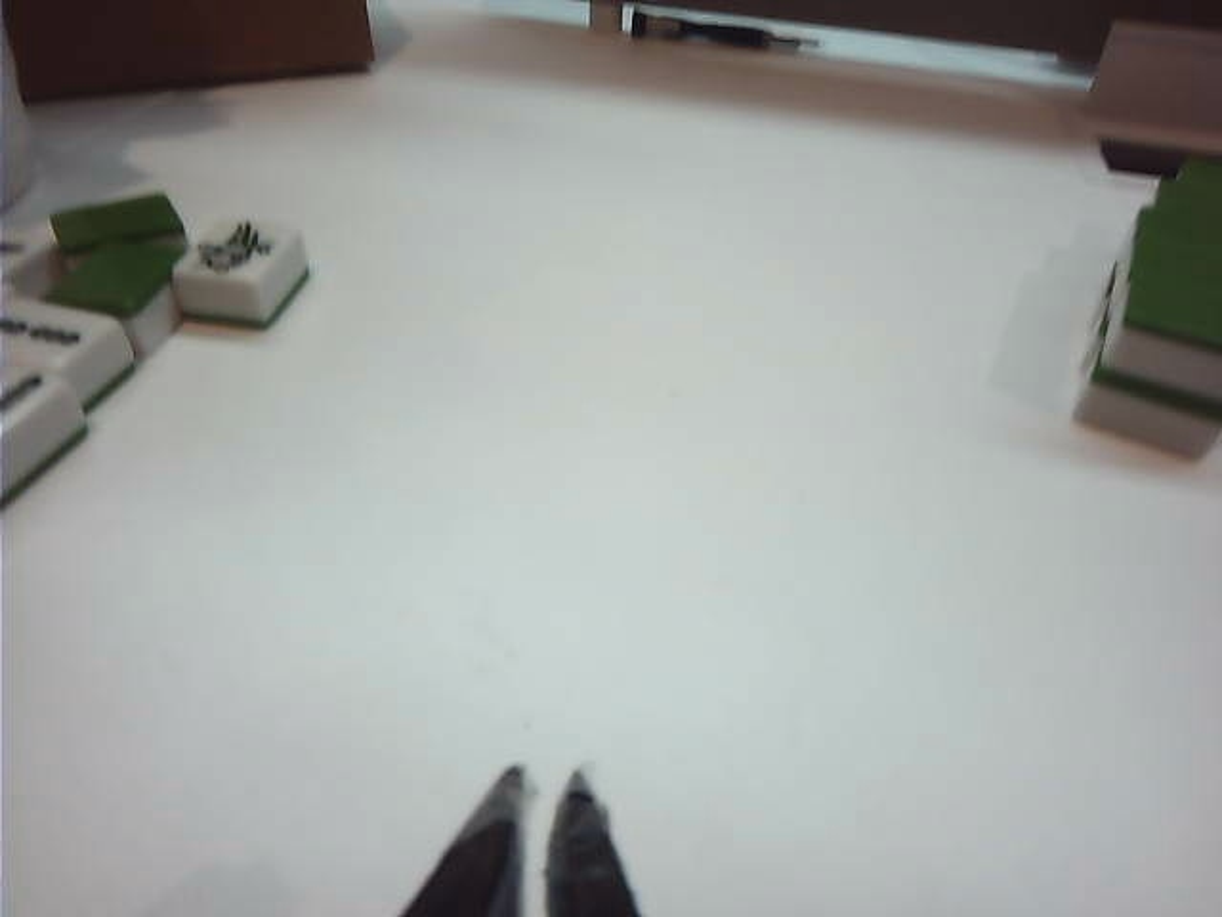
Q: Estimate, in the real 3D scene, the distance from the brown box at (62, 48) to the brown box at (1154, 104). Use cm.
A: approximately 62.3 cm
